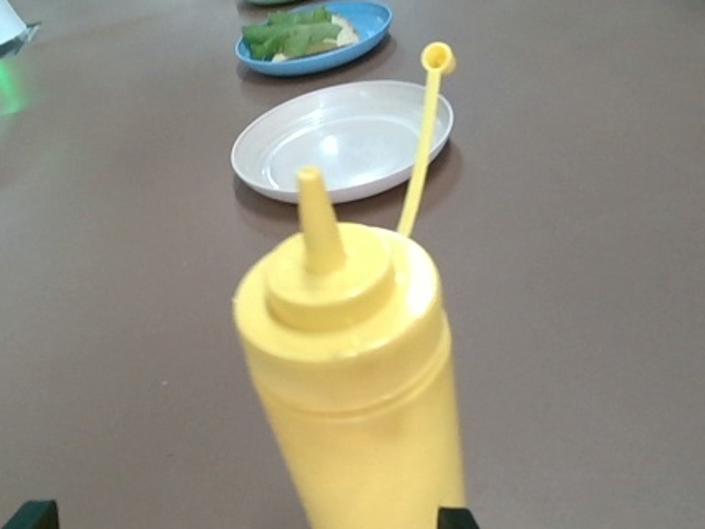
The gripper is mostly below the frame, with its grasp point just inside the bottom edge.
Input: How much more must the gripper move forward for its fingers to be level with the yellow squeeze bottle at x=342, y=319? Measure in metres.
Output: 0.009
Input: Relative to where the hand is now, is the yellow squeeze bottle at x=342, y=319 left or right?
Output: right
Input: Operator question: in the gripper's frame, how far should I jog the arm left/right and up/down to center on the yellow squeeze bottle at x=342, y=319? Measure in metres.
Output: 0.023 to the right, then 0.051 up
